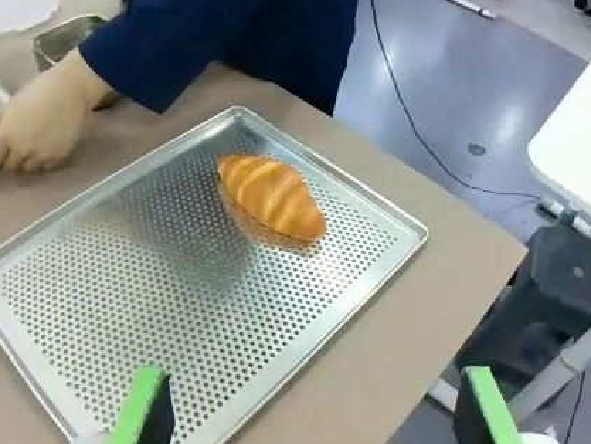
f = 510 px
- point 430,244 farther than point 336,335 by: 0.082 meters
- sensor-to-point 262,119 distance: 0.644 meters
- range to point 475,271: 0.533 meters
- point 223,277 depth: 0.497 meters
- point 540,284 observed depth: 1.104 meters
- estimated depth of point 461,27: 2.894 meters
